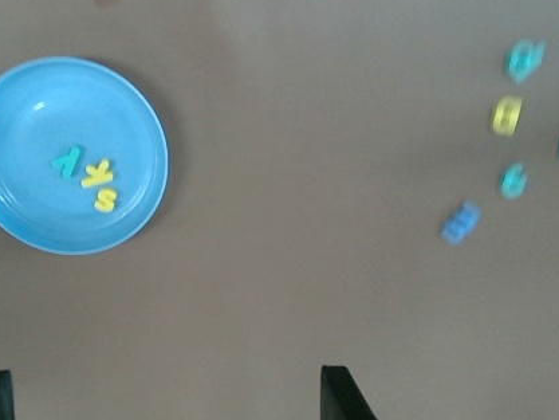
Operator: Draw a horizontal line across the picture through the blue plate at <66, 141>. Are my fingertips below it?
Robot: yep
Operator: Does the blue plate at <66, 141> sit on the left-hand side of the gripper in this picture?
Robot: yep
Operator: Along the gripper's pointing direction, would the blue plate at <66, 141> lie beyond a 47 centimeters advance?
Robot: nope
